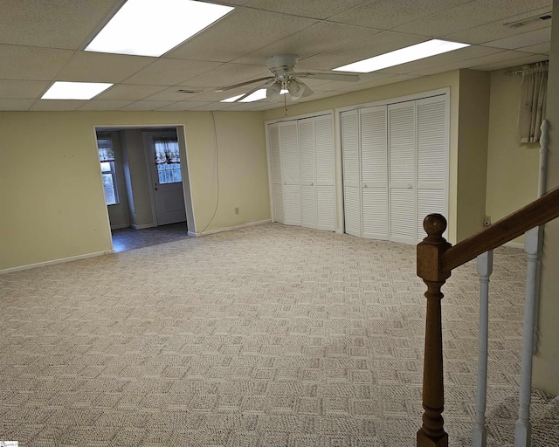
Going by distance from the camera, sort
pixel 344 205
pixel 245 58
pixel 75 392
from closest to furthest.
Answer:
pixel 75 392, pixel 245 58, pixel 344 205

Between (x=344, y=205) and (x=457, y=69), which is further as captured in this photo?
(x=344, y=205)

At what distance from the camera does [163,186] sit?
9.09 metres

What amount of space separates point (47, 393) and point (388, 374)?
7.49 feet

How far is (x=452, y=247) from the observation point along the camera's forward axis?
1.27 metres

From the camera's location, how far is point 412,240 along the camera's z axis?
5.77 meters

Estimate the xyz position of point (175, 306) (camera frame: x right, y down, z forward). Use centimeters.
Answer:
(-107, 85, 410)

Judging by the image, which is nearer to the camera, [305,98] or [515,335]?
[515,335]

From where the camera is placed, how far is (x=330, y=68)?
416 cm

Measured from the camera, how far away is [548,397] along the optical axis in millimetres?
2104

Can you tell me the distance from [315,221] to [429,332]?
19.7 ft

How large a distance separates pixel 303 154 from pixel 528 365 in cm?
631

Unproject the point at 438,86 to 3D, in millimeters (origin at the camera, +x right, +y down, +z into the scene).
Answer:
(2020, -1732, 5055)

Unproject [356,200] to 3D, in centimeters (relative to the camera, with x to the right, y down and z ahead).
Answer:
(125, -38, 648)

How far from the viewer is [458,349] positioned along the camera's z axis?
2.89m

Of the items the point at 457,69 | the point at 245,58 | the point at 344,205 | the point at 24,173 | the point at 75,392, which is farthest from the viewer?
the point at 344,205

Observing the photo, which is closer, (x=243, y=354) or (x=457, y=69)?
(x=243, y=354)

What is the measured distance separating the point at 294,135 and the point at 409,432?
589 cm

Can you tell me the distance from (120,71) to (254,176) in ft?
14.8

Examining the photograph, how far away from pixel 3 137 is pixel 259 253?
3898 mm

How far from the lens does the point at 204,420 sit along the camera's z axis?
2.31m

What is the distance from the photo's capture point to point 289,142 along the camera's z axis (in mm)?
7461

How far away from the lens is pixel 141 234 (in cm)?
816
